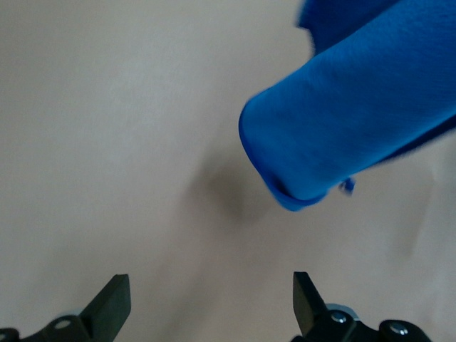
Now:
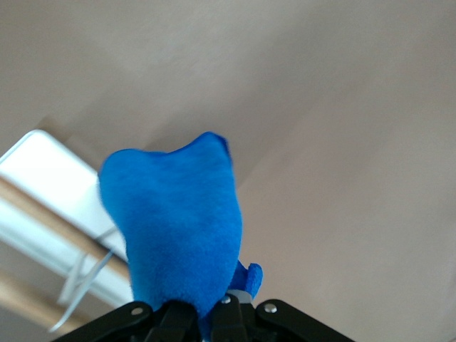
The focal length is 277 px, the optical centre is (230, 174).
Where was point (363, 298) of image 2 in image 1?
out of view
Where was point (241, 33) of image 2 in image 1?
[88, 192]
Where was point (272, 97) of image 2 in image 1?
[145, 239]
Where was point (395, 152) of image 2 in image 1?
[306, 233]
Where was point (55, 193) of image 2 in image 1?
out of view
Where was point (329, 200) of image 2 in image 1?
[249, 314]
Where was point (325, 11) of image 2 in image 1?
[179, 133]
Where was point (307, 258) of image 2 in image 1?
out of view
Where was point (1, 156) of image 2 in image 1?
out of view
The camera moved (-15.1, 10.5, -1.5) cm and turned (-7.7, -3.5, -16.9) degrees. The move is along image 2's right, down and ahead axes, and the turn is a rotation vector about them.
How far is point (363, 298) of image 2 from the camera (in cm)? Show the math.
Match in image 1: out of view, so can't triangulate
Estimated depth ≈ 47.4 cm
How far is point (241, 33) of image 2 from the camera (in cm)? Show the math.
Match in image 1: (88, 192)
Lens distortion: small
With the camera's turn undone = (88, 192) rotated by (7.7, 3.5, 16.9) degrees = (114, 116)
Disparity in x = 114 − 241 = -127 px
Pixels from centre = 114 − 230 = -116 px
Depth = (focal length × move right − pixels from centre × move ahead) / disparity = (277 × (-15.1) − (-116) × (-1.5)) / (-127) = (-4182.7 − 174) / (-127) = -4356.7 / (-127) = 34.3 cm
